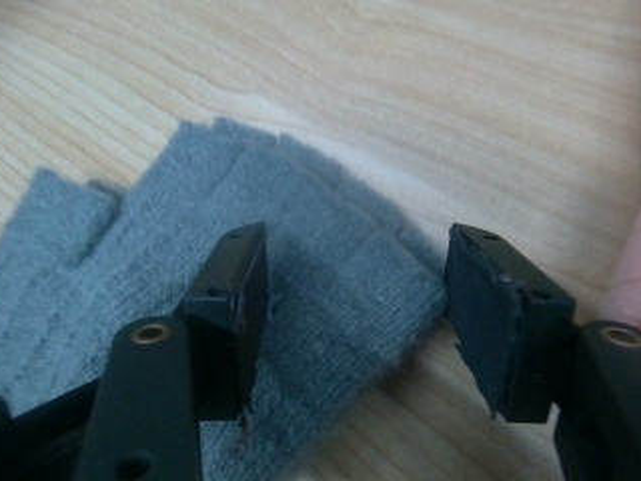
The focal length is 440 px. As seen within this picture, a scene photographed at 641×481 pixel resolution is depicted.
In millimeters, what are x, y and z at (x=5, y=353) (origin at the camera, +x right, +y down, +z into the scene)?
(-80, 29, 108)

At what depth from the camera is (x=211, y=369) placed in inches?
2.80

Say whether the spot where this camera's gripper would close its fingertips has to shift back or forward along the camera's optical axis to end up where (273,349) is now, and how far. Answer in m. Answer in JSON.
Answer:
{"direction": "back", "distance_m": 0.022}

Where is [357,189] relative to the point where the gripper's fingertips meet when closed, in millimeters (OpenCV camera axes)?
(4, -22, 18)

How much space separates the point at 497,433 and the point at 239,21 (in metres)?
0.166

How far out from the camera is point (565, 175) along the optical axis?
122 mm

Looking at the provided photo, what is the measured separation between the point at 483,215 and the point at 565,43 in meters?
0.068

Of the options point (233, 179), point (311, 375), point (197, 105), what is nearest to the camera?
point (311, 375)

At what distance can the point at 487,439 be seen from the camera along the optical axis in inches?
3.97

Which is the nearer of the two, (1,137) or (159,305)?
(159,305)

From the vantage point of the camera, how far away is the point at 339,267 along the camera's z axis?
9.5 centimetres

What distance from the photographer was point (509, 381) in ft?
0.235

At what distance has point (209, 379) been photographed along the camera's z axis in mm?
72

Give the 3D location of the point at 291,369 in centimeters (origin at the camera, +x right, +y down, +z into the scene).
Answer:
(-0.6, 2.6, 8.8)

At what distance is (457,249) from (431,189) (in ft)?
0.135

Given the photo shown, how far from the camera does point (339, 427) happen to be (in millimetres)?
107

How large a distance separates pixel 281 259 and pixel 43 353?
6.3 centimetres

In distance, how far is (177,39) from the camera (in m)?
0.173

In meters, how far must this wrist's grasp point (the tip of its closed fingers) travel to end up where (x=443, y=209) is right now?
0.034

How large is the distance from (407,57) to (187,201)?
3.54 inches

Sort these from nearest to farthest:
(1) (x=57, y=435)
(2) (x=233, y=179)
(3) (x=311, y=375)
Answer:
(1) (x=57, y=435) → (3) (x=311, y=375) → (2) (x=233, y=179)

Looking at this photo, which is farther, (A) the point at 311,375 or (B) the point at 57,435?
(A) the point at 311,375

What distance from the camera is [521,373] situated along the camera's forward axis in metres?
0.071

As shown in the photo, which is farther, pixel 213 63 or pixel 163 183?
pixel 213 63

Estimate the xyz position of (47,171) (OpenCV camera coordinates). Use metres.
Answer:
(-0.087, -0.022, 0.136)

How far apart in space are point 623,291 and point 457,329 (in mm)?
32

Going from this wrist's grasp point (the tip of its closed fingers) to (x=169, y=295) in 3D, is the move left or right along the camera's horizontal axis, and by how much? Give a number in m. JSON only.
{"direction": "left", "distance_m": 0.042}
